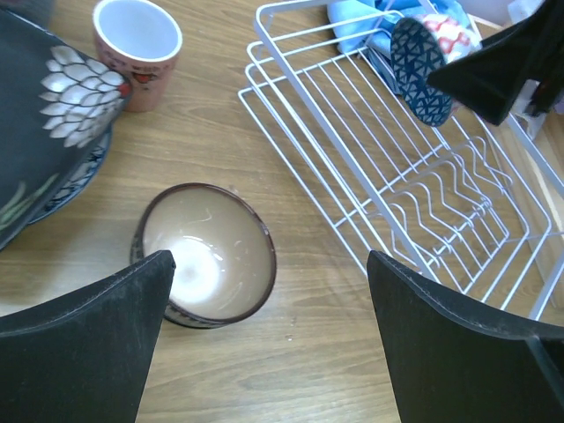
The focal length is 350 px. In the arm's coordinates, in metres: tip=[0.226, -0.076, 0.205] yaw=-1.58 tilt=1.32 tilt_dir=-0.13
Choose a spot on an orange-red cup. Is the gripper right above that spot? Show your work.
Orange-red cup: at (137, 37)
Where the gripper would land: (198, 307)
Gap right in the image ≈ -0.084 m
Gap up in the image ≈ 0.224 m
Image right, in the arm's axes = (cos(yaw), sin(yaw)) = (cos(-1.58), sin(-1.58)) = (-0.009, -1.000)
Image up, in the arm's axes = (-sin(yaw), cos(yaw)) = (1.000, -0.009)
Move = gap right * image right + gap up * image up = -0.084 * (-0.009, -1.000) + 0.224 * (1.000, -0.009) = (0.225, 0.082) m
New position = tip + move = (0.226, -0.076) + (0.225, 0.082) = (0.451, 0.006) m
Length of the move = sqrt(0.225^2 + 0.082^2) = 0.239 m
Lined up (within 0.02 m)? 0.239 >= 0.02, so no
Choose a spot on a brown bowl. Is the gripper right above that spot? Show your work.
Brown bowl: at (216, 237)
Where the gripper would land: (198, 307)
Gap right in the image ≈ 0.010 m
Gap up in the image ≈ 0.061 m
Image right, in the arm's axes = (cos(yaw), sin(yaw)) = (cos(-1.58), sin(-1.58)) = (-0.009, -1.000)
Image up, in the arm's axes = (-sin(yaw), cos(yaw)) = (1.000, -0.009)
Move = gap right * image right + gap up * image up = 0.010 * (-0.009, -1.000) + 0.061 * (1.000, -0.009) = (0.061, -0.011) m
New position = tip + move = (0.226, -0.076) + (0.061, -0.011) = (0.287, -0.087) m
Length of the move = sqrt(0.061^2 + (-0.011)^2) = 0.062 m
Lined up (within 0.02 m)? 0.062 >= 0.02, so no
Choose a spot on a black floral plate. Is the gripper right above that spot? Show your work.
Black floral plate: at (62, 97)
Where the gripper would land: (198, 307)
Gap right in the image ≈ -0.128 m
Gap up in the image ≈ 0.156 m
Image right, in the arm's axes = (cos(yaw), sin(yaw)) = (cos(-1.58), sin(-1.58)) = (-0.009, -1.000)
Image up, in the arm's axes = (-sin(yaw), cos(yaw)) = (1.000, -0.009)
Move = gap right * image right + gap up * image up = -0.128 * (-0.009, -1.000) + 0.156 * (1.000, -0.009) = (0.157, 0.127) m
New position = tip + move = (0.226, -0.076) + (0.157, 0.127) = (0.383, 0.051) m
Length of the move = sqrt(0.157^2 + 0.127^2) = 0.202 m
Lined up (within 0.02 m)? 0.202 >= 0.02, so no
